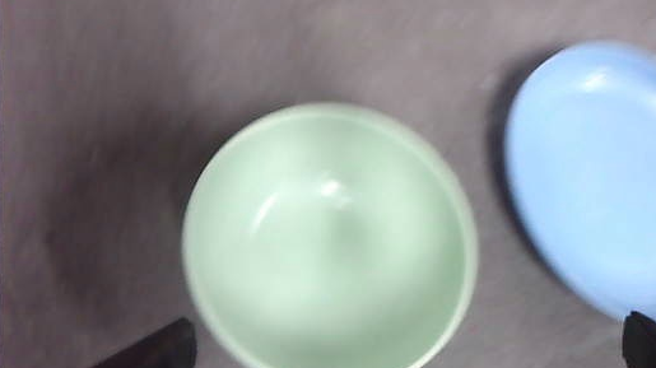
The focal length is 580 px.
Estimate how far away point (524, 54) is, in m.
0.421
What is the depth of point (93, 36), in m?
0.314
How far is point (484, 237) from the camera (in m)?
0.362
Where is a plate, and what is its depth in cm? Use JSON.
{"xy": [632, 184], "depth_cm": 41.0}
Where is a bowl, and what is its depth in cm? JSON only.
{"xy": [329, 247], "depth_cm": 32.7}
